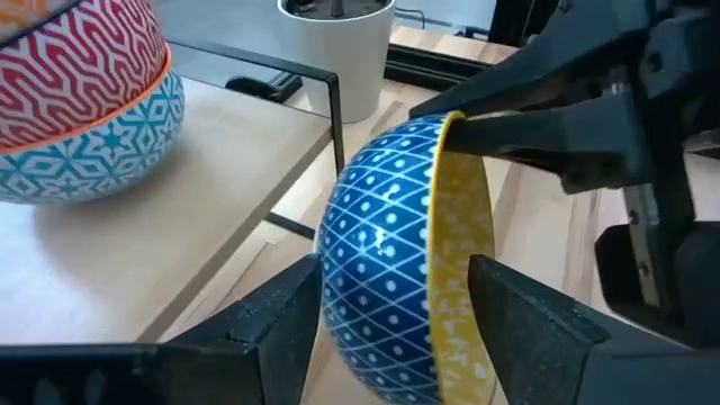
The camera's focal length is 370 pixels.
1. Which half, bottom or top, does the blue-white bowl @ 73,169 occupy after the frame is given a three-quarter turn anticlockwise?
top
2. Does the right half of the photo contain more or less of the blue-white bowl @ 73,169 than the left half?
less
